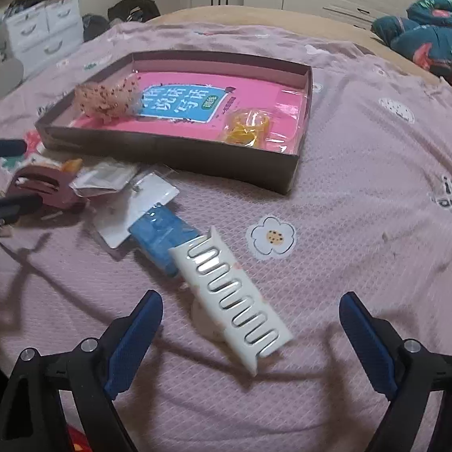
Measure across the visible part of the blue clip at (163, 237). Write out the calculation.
Real span ≈ 3.2 cm
Opposite edges: (147, 258), (179, 217)
Apparent span = √((179 − 147)² + (258 − 217)²) = 52 px
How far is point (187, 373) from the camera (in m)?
0.114
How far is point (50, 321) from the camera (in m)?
0.118
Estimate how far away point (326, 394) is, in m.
0.110
